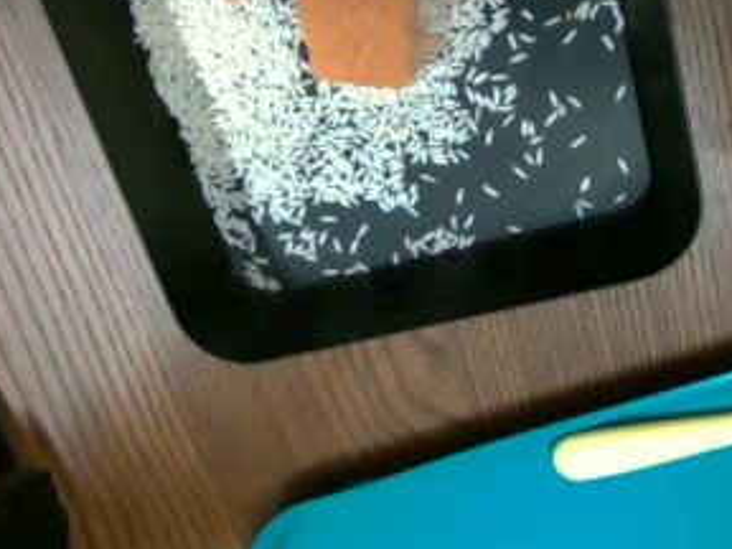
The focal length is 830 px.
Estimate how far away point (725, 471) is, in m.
0.35
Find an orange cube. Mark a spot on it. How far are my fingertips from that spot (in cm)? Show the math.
Where the fingertips would meet: at (449, 513), depth ≈ 9.5 cm
Orange cube: at (357, 3), depth ≈ 26.4 cm
Ahead = object depth - fingertip depth = 26.4 - 9.5 = 16.9 cm
Right of the fingertips ≈ -3.1 cm
Down from the fingertips ≈ -10.3 cm
Straight-line distance = sqrt(ahead^2 + right^2 + down^2) = sqrt(16.9^2 + (-3.1)^2 + (-10.3)^2) = 20.0 cm
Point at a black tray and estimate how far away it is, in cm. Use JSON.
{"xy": [247, 324], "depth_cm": 31.5}
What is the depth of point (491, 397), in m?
0.35
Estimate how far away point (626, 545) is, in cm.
36.6
